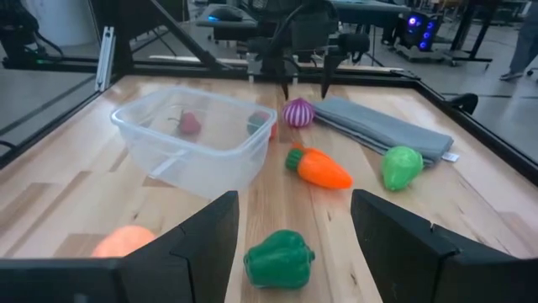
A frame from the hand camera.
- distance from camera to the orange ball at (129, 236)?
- I'd estimate 8.7 inches.
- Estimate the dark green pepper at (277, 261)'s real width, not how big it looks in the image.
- Close to 2.3 inches.
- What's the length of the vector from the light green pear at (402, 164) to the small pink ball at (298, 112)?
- They're about 7.6 inches apart.
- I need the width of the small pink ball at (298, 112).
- Something like 1.9 inches.
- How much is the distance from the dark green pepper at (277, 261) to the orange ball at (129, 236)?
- My estimate is 4.8 inches.
